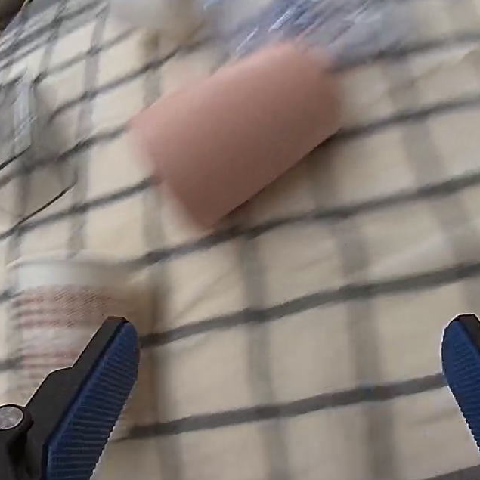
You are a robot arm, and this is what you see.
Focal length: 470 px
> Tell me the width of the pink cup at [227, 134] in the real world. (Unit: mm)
64 mm
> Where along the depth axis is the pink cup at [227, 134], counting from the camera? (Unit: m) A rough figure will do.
0.22 m
